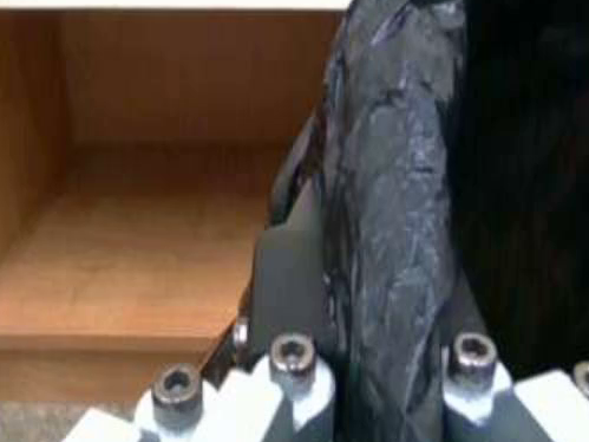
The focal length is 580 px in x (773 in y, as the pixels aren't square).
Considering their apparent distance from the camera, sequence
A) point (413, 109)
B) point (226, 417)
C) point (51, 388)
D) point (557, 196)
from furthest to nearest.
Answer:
point (51, 388), point (557, 196), point (413, 109), point (226, 417)

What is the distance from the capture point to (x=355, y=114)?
0.358ft

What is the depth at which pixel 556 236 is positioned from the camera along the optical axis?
0.198 meters

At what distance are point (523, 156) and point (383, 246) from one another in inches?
4.30

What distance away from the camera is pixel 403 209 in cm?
9.7

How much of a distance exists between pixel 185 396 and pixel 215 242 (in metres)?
0.500

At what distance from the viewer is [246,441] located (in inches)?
3.08

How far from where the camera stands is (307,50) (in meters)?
0.694

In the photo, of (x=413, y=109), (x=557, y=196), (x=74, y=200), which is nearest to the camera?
(x=413, y=109)

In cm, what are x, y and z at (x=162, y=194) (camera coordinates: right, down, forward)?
(-14.8, -2.2, 64.6)

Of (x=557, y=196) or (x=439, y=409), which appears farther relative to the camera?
(x=557, y=196)

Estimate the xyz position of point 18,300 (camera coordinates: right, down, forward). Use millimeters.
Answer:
(-249, 54, 519)

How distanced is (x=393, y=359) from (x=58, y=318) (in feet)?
1.555

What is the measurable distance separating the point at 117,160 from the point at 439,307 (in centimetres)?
66.0

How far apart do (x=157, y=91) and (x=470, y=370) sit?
0.667m

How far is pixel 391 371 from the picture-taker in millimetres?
88

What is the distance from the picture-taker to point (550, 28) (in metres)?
0.164

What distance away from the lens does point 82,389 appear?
52.0 centimetres

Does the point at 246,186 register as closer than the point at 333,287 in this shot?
No

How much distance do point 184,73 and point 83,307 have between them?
27.6 centimetres

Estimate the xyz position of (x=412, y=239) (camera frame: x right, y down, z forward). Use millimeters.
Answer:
(19, 2, 95)

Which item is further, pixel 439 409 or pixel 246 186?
pixel 246 186

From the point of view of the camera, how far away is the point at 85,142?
0.736m
